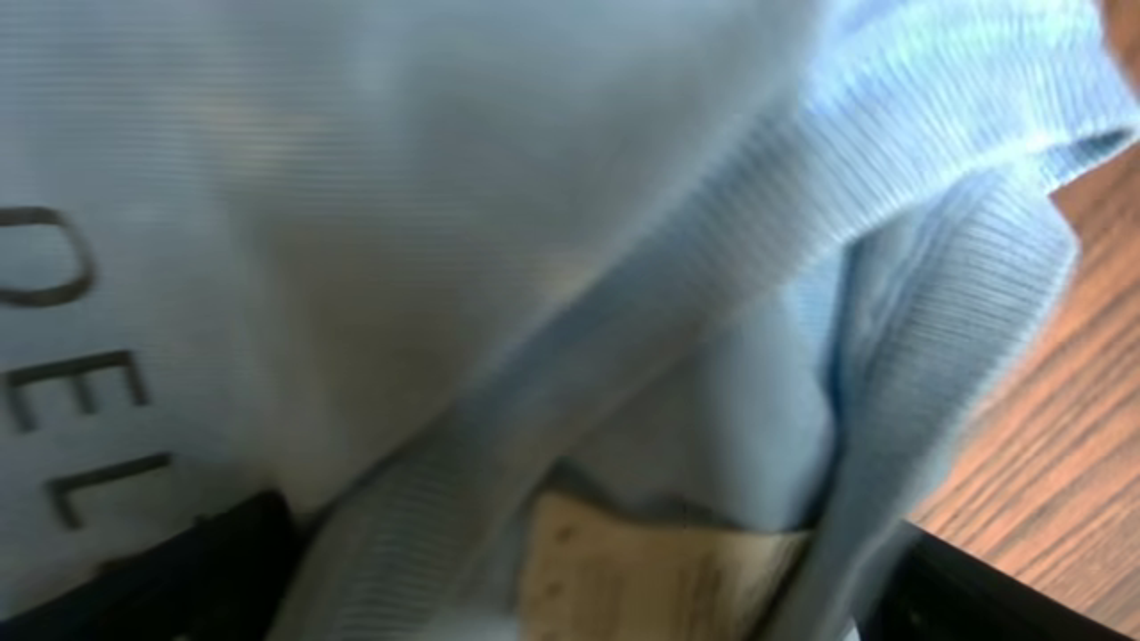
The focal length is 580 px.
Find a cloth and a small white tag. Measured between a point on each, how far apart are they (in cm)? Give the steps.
Cloth: pixel (647, 241), depth ≈ 8.3 cm
Small white tag: pixel (627, 581), depth ≈ 8.9 cm
Difference across the image ≈ 5.1 cm
Depth difference = 8.9 − 8.3 = 0.6 cm
Distance = √(difference across the image² + depth difference²) = √(5.1² + 0.6²) = 5.1 cm
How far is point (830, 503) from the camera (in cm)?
9.1
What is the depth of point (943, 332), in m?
0.088
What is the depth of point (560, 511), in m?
0.089
